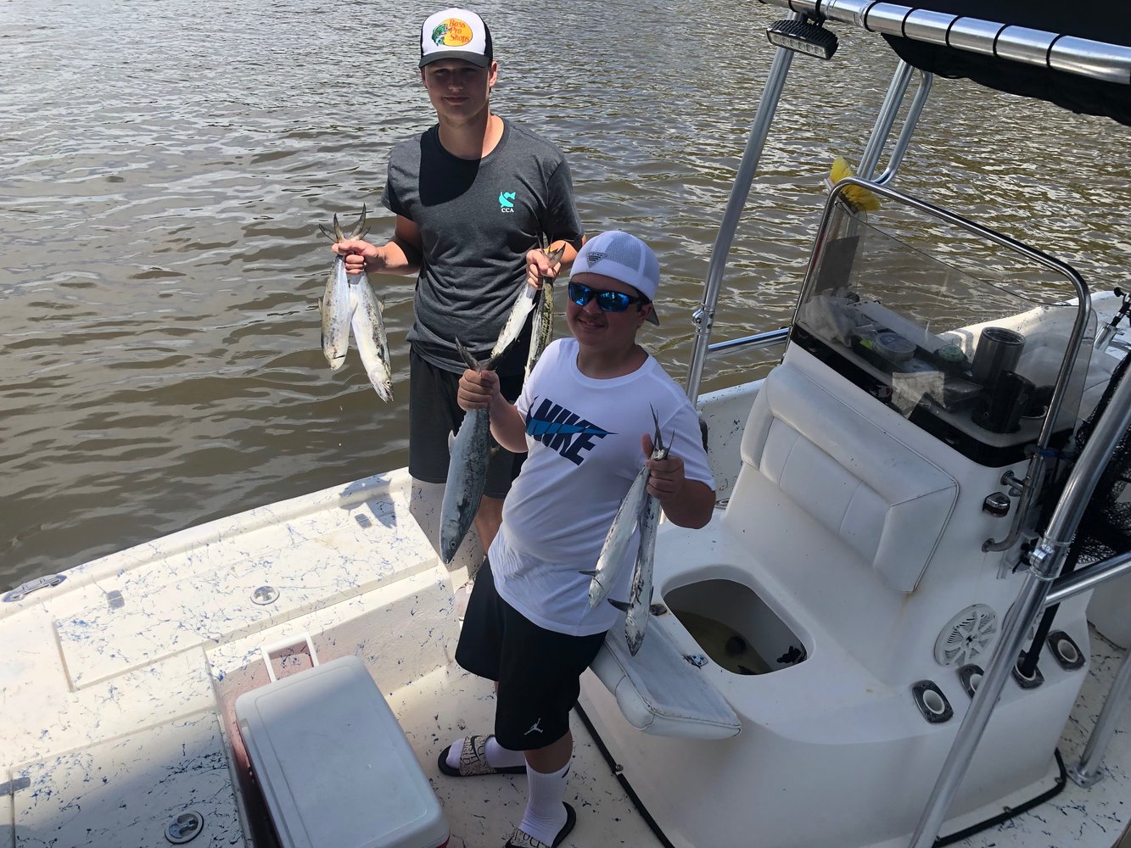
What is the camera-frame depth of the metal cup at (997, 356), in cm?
227.0
